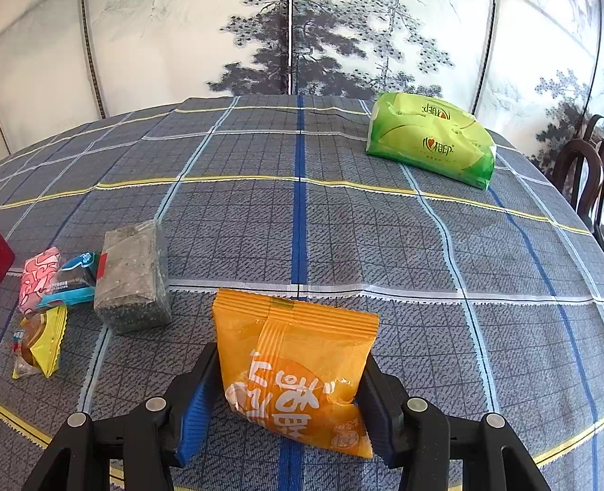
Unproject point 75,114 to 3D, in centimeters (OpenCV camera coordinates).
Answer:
(-61.5, -39.3, 53.1)

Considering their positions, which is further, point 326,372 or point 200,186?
point 200,186

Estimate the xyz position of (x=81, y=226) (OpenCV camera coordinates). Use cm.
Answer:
(-18.3, -2.2, 18.3)

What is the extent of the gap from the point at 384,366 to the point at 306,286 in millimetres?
59

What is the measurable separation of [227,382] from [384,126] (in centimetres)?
24.8

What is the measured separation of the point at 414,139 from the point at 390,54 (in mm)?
430

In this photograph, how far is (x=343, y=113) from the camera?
36.4 centimetres

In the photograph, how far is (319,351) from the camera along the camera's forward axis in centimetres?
8.7

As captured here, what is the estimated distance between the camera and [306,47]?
481mm

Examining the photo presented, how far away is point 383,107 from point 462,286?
182mm

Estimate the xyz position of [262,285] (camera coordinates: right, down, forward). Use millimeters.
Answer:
(-21, 21, 150)

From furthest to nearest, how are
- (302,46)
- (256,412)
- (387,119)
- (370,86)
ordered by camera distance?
(370,86) > (302,46) > (387,119) > (256,412)

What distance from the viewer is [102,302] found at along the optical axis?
10.5cm

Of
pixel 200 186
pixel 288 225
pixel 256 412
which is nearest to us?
pixel 256 412

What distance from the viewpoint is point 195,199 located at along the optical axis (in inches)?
8.04

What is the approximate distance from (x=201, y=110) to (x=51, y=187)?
24.4 centimetres

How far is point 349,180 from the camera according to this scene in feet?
0.757

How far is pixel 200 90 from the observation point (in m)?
0.544

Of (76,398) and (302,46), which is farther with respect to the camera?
(302,46)

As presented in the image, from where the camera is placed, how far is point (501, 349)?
0.125 meters

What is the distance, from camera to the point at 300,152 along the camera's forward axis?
265 millimetres

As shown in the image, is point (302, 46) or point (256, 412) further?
point (302, 46)

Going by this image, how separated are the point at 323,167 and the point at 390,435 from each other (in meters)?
0.223
